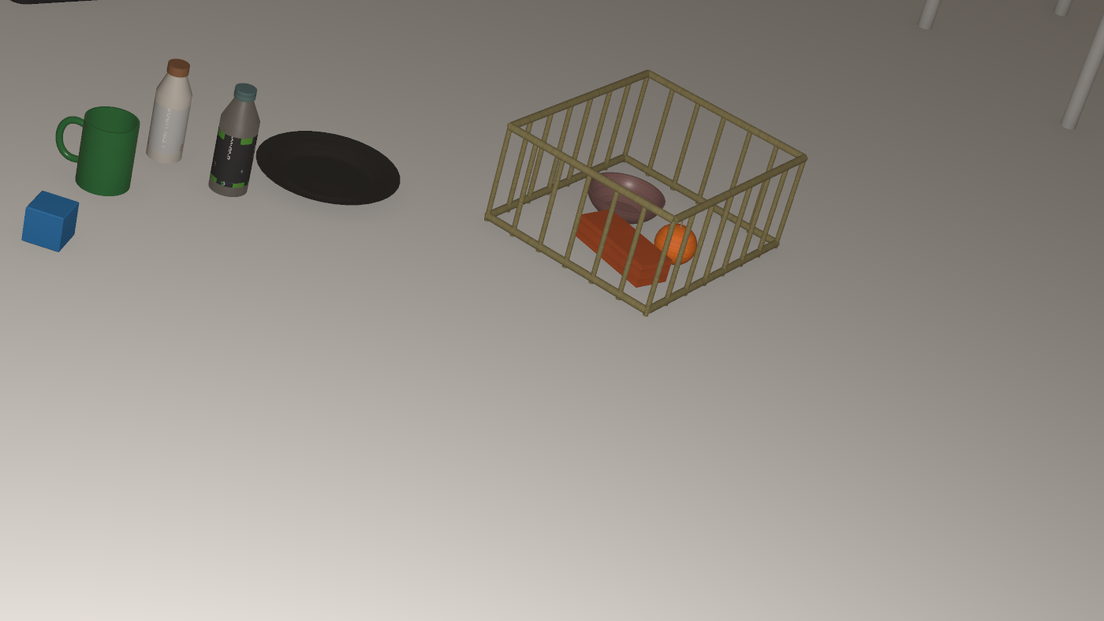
I wonder if the bowl located at 624,205 is further away from the camera than the block located at 50,221.
A: No
B: Yes
B
From this vantage point, how far off is the bottle located at 236,143?
A: 1.94 meters
B: 1.19 meters
C: 3.14 meters
D: 5.09 meters
C
Say the depth of the surface at 609,124.
A: 1.92 meters
B: 6.94 meters
C: 3.65 meters
D: 1.01 meters
C
Camera-to-surface at 919,265 range?
A: 1.62 meters
B: 0.75 meters
C: 7.52 meters
D: 3.49 meters
D
If I'm looking through this camera, how far away is the surface at 221,191?
A: 14.17 meters
B: 5.23 meters
C: 8.61 meters
D: 3.18 meters
D
